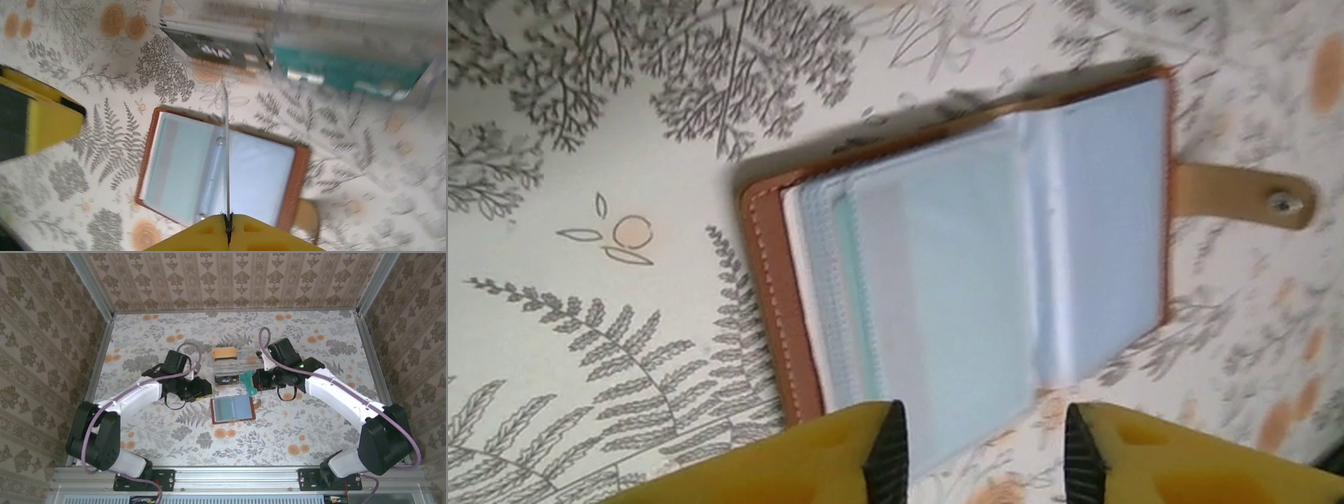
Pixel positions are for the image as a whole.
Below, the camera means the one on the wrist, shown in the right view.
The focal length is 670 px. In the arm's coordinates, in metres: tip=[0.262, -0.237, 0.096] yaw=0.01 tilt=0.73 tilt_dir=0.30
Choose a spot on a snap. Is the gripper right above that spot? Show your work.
Snap: pixel (1286, 204)
Where the gripper would land: (761, 274)
Offset right in the image ≈ 0.178 m
Offset up in the image ≈ -0.012 m, after correcting for the viewing angle (in raw pixels, the point is above the landing spot)
Image right, in the arm's axes = (cos(yaw), sin(yaw)) = (cos(0.01), sin(0.01)) = (1.000, 0.010)
Image up, in the arm's axes = (-sin(yaw), cos(yaw)) = (-0.010, 1.000)
Move = offset right × image right + offset up × image up = 0.178 × (1.000, 0.010) + (-0.012) × (-0.010, 1.000) = (0.178, -0.010) m
Goal = tip + move = (0.262, -0.237) + (0.178, -0.010) = (0.440, -0.247) m
Distance to move = √(0.178² + (-0.010)²) = 0.178 m
Lined up (within 0.02 m)? 0.178 ≥ 0.02, so no
